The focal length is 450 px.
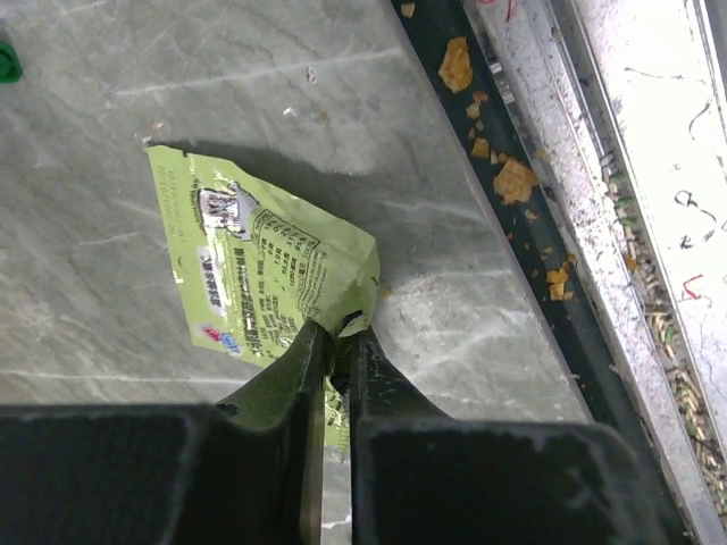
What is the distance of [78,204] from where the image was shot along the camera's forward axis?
169mm

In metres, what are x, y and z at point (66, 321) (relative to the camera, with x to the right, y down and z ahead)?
(-0.140, 0.022, 0.209)

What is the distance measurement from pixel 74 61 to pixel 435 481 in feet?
0.544

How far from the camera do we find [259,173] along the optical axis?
0.475ft

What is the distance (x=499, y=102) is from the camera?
128 mm

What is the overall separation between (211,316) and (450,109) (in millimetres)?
118

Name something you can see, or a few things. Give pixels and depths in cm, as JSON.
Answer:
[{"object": "small pale green packet", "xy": [243, 260], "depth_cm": 15.5}]

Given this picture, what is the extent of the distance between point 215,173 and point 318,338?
0.213ft

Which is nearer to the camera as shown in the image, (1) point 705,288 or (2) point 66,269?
(1) point 705,288

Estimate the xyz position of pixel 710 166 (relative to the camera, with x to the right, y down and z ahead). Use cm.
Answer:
(9.1, -2.9, 11.5)

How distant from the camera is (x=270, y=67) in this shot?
127 millimetres

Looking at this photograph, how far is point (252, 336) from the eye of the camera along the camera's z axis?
176 mm

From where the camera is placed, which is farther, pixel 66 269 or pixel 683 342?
pixel 66 269

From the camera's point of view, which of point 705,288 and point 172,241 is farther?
point 172,241

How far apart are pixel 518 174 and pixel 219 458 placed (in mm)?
126

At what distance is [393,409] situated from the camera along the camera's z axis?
0.076 metres

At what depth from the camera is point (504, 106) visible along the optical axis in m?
0.126

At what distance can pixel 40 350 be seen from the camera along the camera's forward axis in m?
0.226
